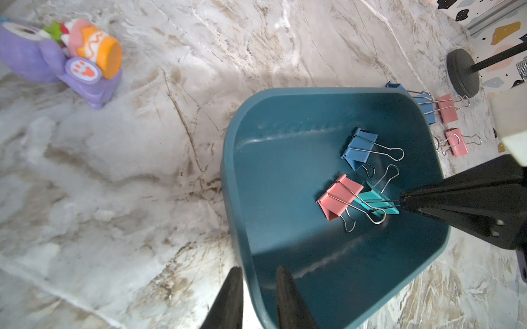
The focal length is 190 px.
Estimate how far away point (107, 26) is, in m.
0.149
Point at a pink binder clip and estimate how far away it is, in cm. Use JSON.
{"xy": [337, 199], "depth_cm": 20.3}
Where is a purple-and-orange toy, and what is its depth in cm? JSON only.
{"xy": [96, 79], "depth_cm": 11.1}
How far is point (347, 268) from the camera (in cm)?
18.1
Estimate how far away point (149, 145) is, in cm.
14.9
